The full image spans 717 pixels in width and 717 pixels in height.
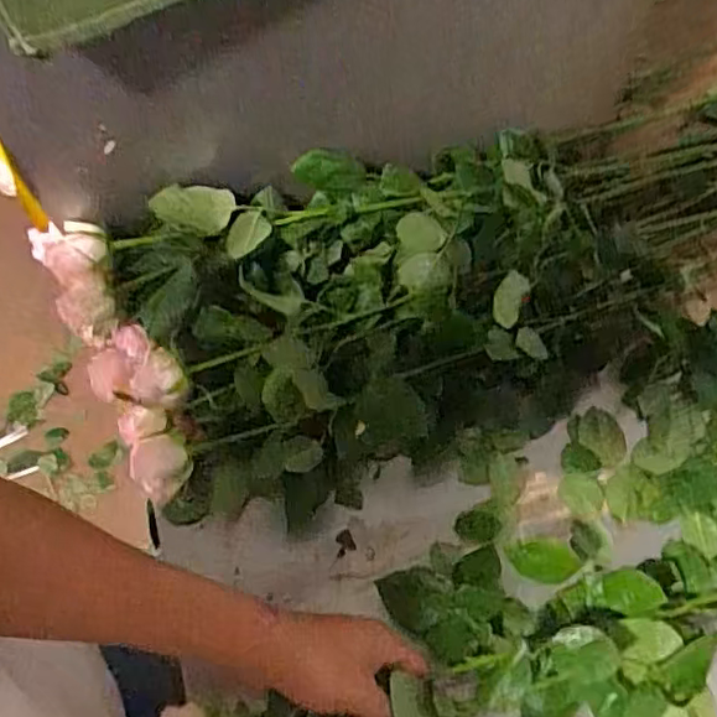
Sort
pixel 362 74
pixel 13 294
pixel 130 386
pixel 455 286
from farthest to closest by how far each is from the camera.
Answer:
1. pixel 13 294
2. pixel 362 74
3. pixel 455 286
4. pixel 130 386

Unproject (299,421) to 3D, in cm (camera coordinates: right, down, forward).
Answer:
(-4.7, 5.1, 58.2)

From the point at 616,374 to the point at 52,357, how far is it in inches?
46.40

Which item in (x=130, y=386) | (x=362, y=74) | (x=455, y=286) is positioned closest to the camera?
(x=130, y=386)

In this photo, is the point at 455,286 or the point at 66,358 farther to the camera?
the point at 66,358

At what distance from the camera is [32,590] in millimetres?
407

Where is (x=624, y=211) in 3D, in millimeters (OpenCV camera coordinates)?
(239, -131, 673)

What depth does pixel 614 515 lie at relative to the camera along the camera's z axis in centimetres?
57.9

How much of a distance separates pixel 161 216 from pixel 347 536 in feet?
0.93

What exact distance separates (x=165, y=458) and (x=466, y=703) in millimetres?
280

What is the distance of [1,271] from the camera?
1578mm

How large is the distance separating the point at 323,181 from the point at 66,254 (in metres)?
0.21

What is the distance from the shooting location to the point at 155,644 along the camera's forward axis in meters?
0.43

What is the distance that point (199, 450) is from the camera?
23.36 inches

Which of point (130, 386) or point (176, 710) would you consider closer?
point (176, 710)

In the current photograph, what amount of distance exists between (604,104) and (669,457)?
1.372ft

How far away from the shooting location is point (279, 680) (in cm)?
44.3

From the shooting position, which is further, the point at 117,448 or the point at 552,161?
the point at 117,448

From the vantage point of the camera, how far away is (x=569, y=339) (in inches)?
24.81

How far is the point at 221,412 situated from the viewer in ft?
1.95

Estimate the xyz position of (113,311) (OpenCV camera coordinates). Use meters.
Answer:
(-0.190, -0.035, 0.580)

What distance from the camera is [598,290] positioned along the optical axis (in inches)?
25.38

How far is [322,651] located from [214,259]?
0.965ft
